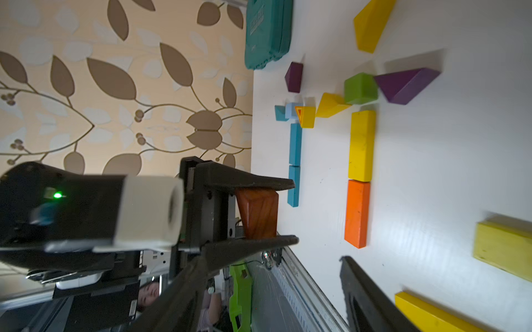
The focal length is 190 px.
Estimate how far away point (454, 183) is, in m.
0.176
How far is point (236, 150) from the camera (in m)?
0.819
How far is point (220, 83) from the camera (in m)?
0.750
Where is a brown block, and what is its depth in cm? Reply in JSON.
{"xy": [257, 201], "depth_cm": 16.3}
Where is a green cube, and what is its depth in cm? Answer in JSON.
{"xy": [361, 92], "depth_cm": 23.6}
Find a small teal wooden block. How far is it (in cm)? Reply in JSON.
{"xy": [294, 171], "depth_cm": 41.3}
